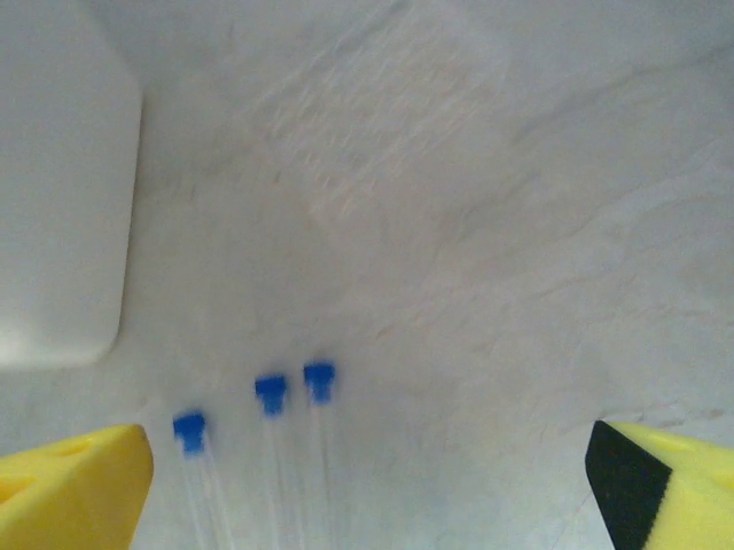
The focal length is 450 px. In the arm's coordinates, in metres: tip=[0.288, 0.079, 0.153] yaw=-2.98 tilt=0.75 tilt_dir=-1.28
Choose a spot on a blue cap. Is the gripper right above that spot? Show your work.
Blue cap: pixel (319, 372)
Going straight down, the gripper lands at: (401, 423)
Gap right in the picture ≈ -0.041 m
Gap up in the picture ≈ 0.026 m
Picture right, in the arm's axes = (cos(yaw), sin(yaw)) = (cos(-2.98), sin(-2.98)) = (-0.987, -0.161)
Picture up, in the arm's axes = (-sin(yaw), cos(yaw)) = (0.161, -0.987)
Move = gap right × picture right + gap up × picture up = -0.041 × (-0.987, -0.161) + 0.026 × (0.161, -0.987) = (0.045, -0.019) m
Target = tip + move = (0.288, 0.079) + (0.045, -0.019) = (0.333, 0.060) m
Distance to move = √(0.045² + (-0.019)²) = 0.049 m
Lined up (within 0.02 m)? 0.049 ≥ 0.02, so no
